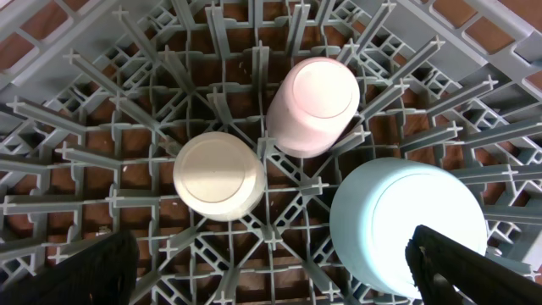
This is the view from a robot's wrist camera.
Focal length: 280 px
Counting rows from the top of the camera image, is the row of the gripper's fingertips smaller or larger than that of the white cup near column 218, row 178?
The row number is larger for the gripper's fingertips.

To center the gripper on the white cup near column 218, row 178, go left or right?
left

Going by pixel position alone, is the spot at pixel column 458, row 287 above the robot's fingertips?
No.

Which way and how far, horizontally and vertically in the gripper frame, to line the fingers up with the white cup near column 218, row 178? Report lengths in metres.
It's 0.034 metres to the left and 0.024 metres down.

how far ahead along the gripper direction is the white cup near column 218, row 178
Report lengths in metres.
It's 0.091 metres.

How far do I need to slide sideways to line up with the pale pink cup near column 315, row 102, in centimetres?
From here, 3.4 centimetres to the right.

